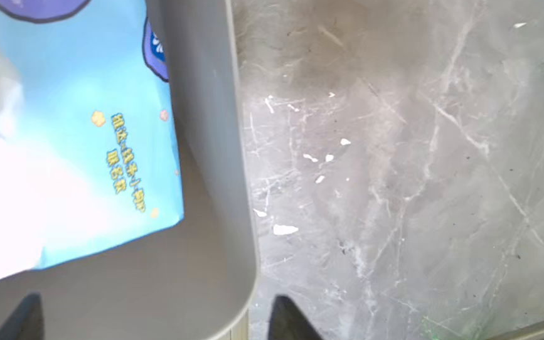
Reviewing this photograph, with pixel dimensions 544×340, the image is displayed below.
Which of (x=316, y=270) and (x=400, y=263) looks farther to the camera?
(x=400, y=263)

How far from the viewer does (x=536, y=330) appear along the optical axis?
1.448 ft

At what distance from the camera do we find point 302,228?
284 millimetres

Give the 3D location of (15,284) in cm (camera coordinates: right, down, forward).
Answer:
(-10.1, 4.4, 15.8)

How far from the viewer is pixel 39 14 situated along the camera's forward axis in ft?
0.348

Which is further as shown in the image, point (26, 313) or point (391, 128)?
point (391, 128)

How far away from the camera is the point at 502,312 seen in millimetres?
412

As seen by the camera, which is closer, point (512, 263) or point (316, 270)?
point (316, 270)

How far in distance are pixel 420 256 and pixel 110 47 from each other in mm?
277

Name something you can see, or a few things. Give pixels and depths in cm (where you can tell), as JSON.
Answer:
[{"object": "blue pack", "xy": [65, 80], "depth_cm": 11.9}, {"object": "grey tissue box", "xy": [223, 107]}]

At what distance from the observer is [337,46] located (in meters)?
0.242

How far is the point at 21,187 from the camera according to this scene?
11.7 cm

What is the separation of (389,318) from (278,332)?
280 millimetres

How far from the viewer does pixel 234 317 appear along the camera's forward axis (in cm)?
15.9

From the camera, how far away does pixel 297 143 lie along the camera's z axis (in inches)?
10.09

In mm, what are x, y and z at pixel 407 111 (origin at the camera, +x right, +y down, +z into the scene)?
(77, -35, 284)
